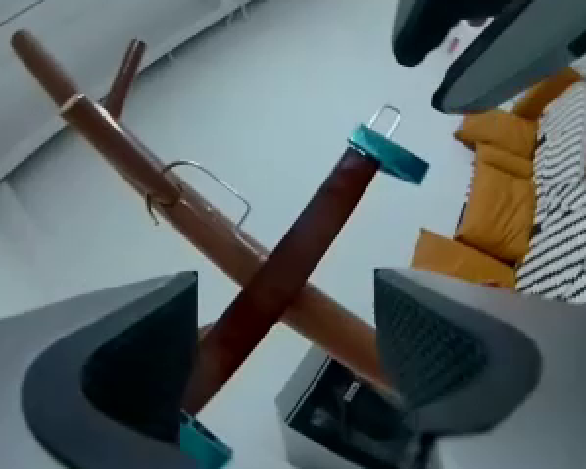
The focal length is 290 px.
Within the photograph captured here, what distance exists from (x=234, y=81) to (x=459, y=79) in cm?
182.0

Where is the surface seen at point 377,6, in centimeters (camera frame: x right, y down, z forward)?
(81.4, -198.1, 207.3)

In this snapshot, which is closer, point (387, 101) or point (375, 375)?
point (375, 375)

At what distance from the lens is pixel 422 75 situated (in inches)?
73.61

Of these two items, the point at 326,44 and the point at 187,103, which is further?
the point at 326,44

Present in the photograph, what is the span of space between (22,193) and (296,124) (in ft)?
5.26

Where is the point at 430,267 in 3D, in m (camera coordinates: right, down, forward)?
(0.623, 0.176, 1.357)

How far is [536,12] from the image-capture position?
0.07 metres

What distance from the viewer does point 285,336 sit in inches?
52.04

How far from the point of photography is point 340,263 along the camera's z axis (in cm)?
143.5

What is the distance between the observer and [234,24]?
178.6cm

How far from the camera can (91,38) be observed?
1204 millimetres

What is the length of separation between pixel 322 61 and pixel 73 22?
5.215ft

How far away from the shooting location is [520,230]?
1316 mm

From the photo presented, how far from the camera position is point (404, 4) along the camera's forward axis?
0.12 m

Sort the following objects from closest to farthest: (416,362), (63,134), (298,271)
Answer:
(416,362), (298,271), (63,134)

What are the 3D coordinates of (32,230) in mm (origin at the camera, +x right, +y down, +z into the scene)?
(-1302, 80, 1244)

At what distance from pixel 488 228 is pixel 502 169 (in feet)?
1.36

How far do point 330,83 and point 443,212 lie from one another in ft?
3.47

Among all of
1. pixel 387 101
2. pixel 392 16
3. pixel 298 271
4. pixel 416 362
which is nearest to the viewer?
pixel 416 362

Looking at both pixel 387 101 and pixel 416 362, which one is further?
pixel 387 101

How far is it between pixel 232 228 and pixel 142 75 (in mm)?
1906

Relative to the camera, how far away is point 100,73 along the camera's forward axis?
1.35 m
